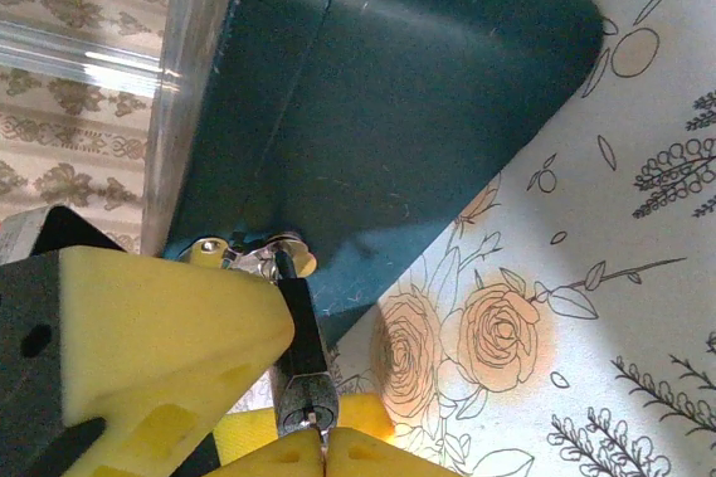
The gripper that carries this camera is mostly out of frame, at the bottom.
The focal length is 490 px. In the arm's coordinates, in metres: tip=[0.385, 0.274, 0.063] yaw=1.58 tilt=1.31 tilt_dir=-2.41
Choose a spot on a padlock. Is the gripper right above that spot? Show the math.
Padlock: at (303, 373)
Going straight down, the gripper lands at: (323, 456)
Gap right in the image ~ -0.002 m
Gap up in the image ~ 0.016 m
Image right, in the arm's axes = (cos(yaw), sin(yaw)) = (cos(1.58), sin(1.58)) = (-0.009, 1.000)
Image up, in the arm's axes = (-sin(yaw), cos(yaw)) = (-1.000, -0.009)
Move = gap right * image right + gap up * image up = -0.002 * (-0.009, 1.000) + 0.016 * (-1.000, -0.009) = (-0.016, -0.002) m
New position = tip + move = (0.385, 0.274) + (-0.016, -0.002) = (0.369, 0.272) m
Length of the move = sqrt((-0.016)**2 + (-0.002)**2) = 0.016 m
Lined up (within 0.02 m)? 0.016 < 0.02, so yes
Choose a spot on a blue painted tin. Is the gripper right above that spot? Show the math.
Blue painted tin: at (395, 106)
Going straight down, the gripper lands at: (323, 456)
Gap right in the image ~ 0.025 m
Gap up in the image ~ 0.065 m
Image right, in the arm's axes = (cos(yaw), sin(yaw)) = (cos(1.58), sin(1.58)) = (-0.009, 1.000)
Image up, in the arm's axes = (-sin(yaw), cos(yaw)) = (-1.000, -0.009)
Move = gap right * image right + gap up * image up = 0.025 * (-0.009, 1.000) + 0.065 * (-1.000, -0.009) = (-0.065, 0.024) m
New position = tip + move = (0.385, 0.274) + (-0.065, 0.024) = (0.320, 0.298) m
Length of the move = sqrt((-0.065)**2 + 0.024**2) = 0.069 m
Lined up (within 0.02 m)? 0.069 >= 0.02, so no
